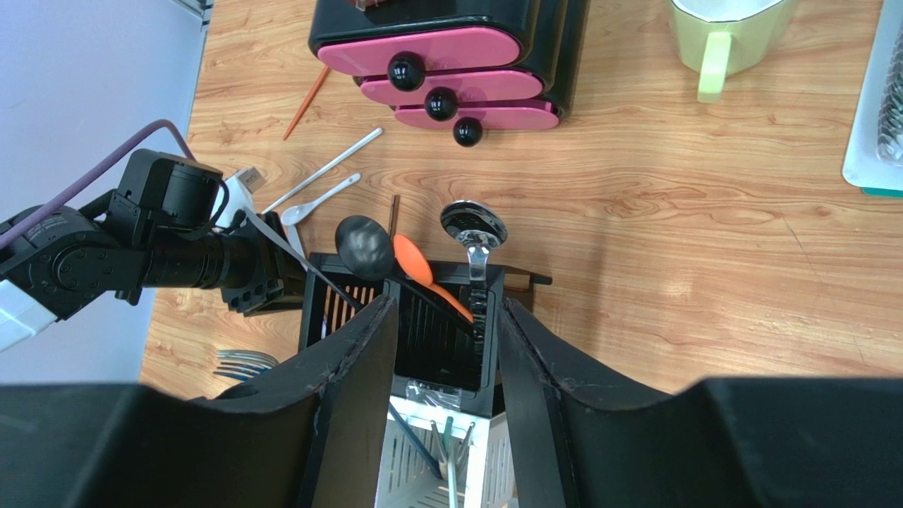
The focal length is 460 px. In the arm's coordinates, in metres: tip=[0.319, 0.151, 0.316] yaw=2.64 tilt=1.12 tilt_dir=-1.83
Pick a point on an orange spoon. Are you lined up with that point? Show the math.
Orange spoon: pixel (412, 259)
Going straight down, the gripper lands at: (598, 324)
Gap right in the picture ≈ -0.100 m
Gap up in the picture ≈ 0.045 m
Picture right, in the arm's axes = (cos(yaw), sin(yaw)) = (cos(2.64), sin(2.64)) = (-0.877, 0.481)
Picture up, in the arm's axes = (-sin(yaw), cos(yaw)) = (-0.481, -0.877)
Move = gap right × picture right + gap up × picture up = -0.100 × (-0.877, 0.481) + 0.045 × (-0.481, -0.877) = (0.066, -0.088) m
New position = tip + move = (0.319, 0.151) + (0.066, -0.088) = (0.385, 0.063) m
Distance to move = √(0.066² + (-0.088)²) = 0.110 m
Lined up (within 0.02 m)? 0.110 ≥ 0.02, so no
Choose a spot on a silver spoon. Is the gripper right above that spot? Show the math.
Silver spoon: pixel (475, 226)
Going straight down, the gripper lands at: (598, 324)
Gap right in the picture ≈ -0.038 m
Gap up in the picture ≈ 0.055 m
Picture right, in the arm's axes = (cos(yaw), sin(yaw)) = (cos(2.64), sin(2.64)) = (-0.877, 0.481)
Picture up, in the arm's axes = (-sin(yaw), cos(yaw)) = (-0.481, -0.877)
Move = gap right × picture right + gap up × picture up = -0.038 × (-0.877, 0.481) + 0.055 × (-0.481, -0.877) = (0.007, -0.067) m
New position = tip + move = (0.319, 0.151) + (0.007, -0.067) = (0.326, 0.084) m
Distance to move = √(0.007² + (-0.067)²) = 0.067 m
Lined up (within 0.02 m)? 0.067 ≥ 0.02, so no
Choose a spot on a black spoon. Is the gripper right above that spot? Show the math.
Black spoon: pixel (365, 248)
Going straight down, the gripper lands at: (598, 324)
Gap right in the picture ≈ -0.141 m
Gap up in the picture ≈ 0.057 m
Picture right, in the arm's axes = (cos(yaw), sin(yaw)) = (cos(2.64), sin(2.64)) = (-0.877, 0.481)
Picture up, in the arm's axes = (-sin(yaw), cos(yaw)) = (-0.481, -0.877)
Move = gap right × picture right + gap up × picture up = -0.141 × (-0.877, 0.481) + 0.057 × (-0.481, -0.877) = (0.096, -0.118) m
New position = tip + move = (0.319, 0.151) + (0.096, -0.118) = (0.415, 0.033) m
Distance to move = √(0.096² + (-0.118)²) = 0.152 m
Lined up (within 0.02 m)? 0.152 ≥ 0.02, so no
